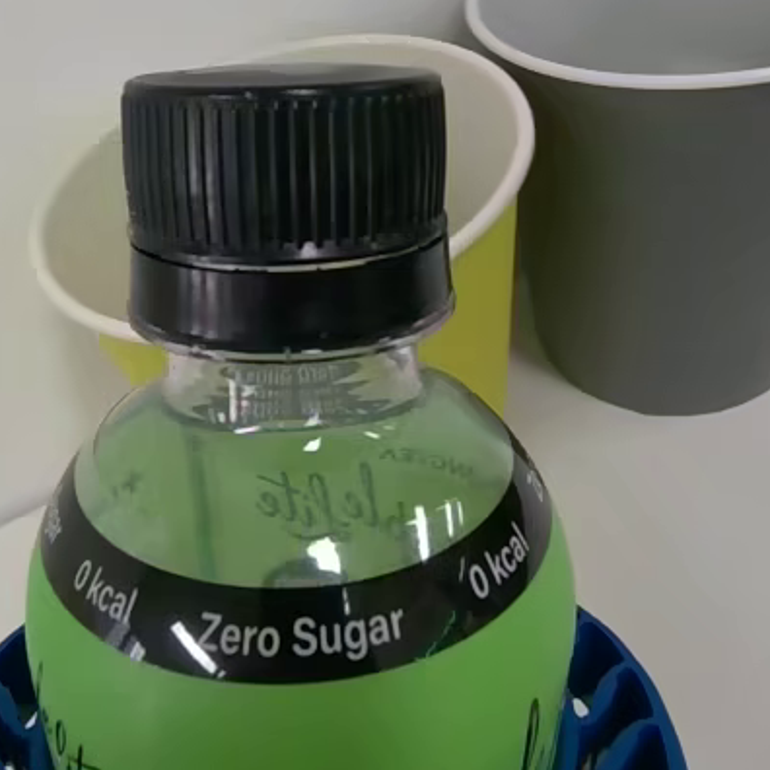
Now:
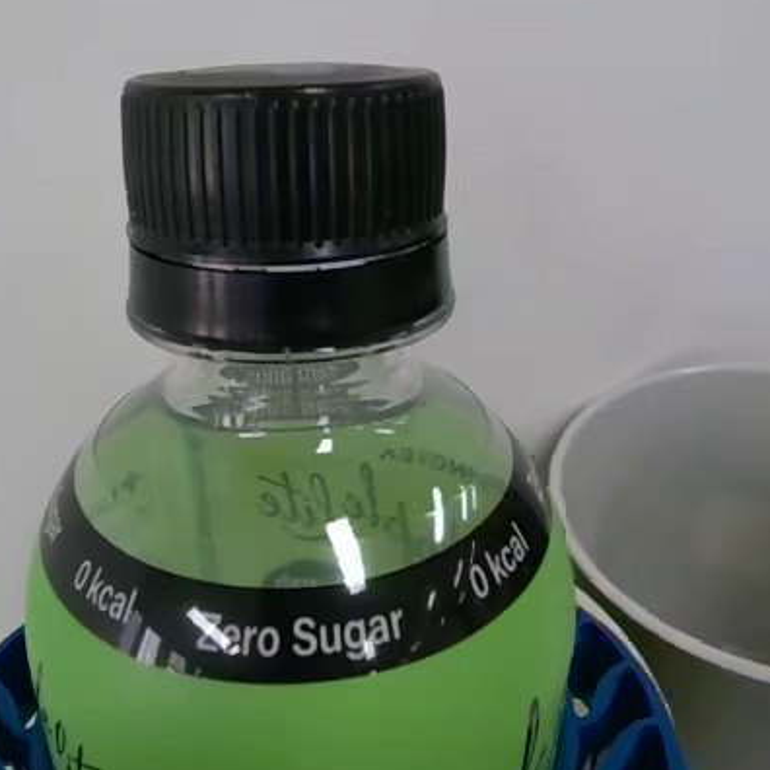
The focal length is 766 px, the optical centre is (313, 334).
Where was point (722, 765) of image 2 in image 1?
[624, 250]
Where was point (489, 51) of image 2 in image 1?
out of view
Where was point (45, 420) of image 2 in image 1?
out of view
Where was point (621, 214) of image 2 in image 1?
out of view
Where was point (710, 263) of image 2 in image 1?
out of view
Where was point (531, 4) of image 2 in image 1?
out of view
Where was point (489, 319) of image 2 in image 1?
out of view
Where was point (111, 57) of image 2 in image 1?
out of view
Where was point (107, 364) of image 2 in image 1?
out of view
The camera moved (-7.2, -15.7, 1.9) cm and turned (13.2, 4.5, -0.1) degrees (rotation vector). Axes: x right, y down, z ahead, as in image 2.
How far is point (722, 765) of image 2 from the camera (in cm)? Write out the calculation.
Same point in image 1: (624, 250)
Lens distortion: small
Corrected for the turn = (624, 250) rotated by (-13.2, -4.5, 0.1) degrees = (556, 428)
Parallax in y = 428 - 765 = -337 px
Pixels from centre = 428 - 334 = 94 px
Depth = (focal length * move down - pixels from centre * move ahead) / parallax = (766 * (-15.7) - 94 * 1.9) / (-337) = (-12026.2 - 178.6) / (-337) = -12204.8 / (-337) = 36.2 cm
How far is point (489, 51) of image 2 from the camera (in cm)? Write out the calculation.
Same point in image 1: out of view, so can't triangulate
Estimated depth ~ 32.7 cm
